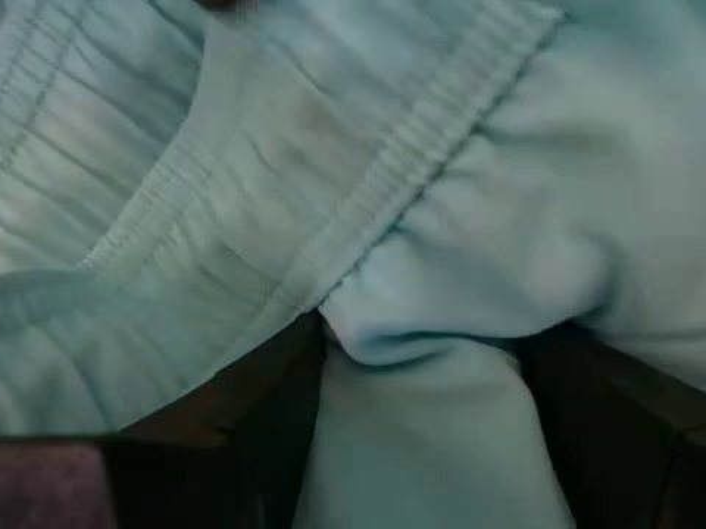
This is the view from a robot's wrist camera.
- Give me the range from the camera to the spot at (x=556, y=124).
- 3.7 in
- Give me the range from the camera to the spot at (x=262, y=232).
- 4.7 in
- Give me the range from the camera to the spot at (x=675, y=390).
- 2.7 in
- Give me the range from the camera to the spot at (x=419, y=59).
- 4.0 in
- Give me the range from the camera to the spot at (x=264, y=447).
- 2.7 in
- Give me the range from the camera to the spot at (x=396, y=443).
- 3.8 in
